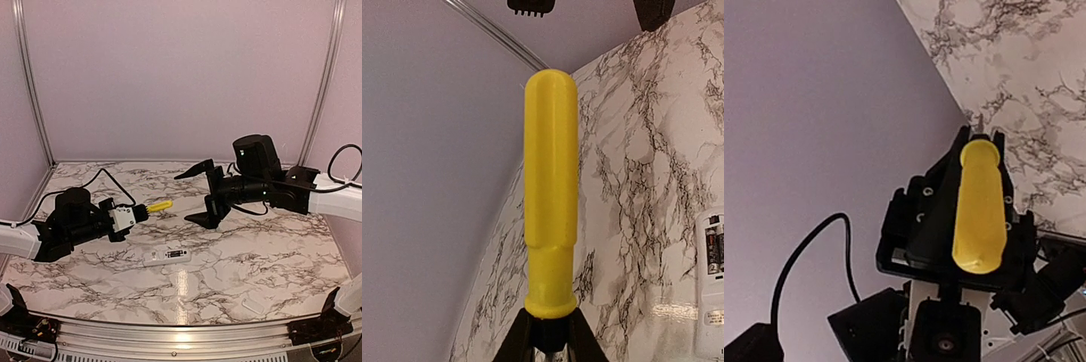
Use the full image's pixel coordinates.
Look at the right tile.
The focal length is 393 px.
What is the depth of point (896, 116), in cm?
73.4
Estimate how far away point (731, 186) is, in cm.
64.7
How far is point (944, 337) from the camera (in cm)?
18.3
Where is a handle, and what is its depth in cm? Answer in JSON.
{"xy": [972, 207], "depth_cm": 13.2}
